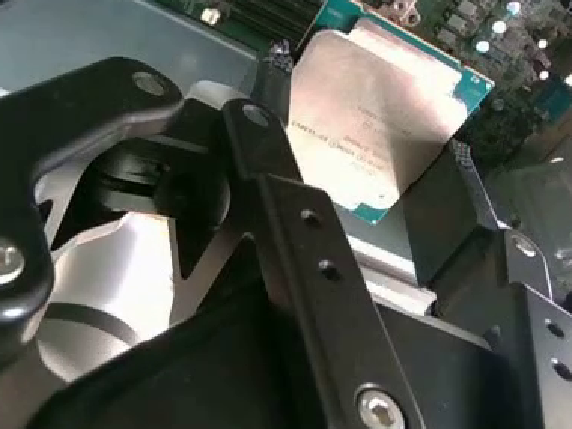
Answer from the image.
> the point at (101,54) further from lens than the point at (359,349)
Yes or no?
yes
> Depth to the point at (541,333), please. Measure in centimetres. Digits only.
9.2
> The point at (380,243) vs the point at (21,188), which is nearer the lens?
point at (21,188)
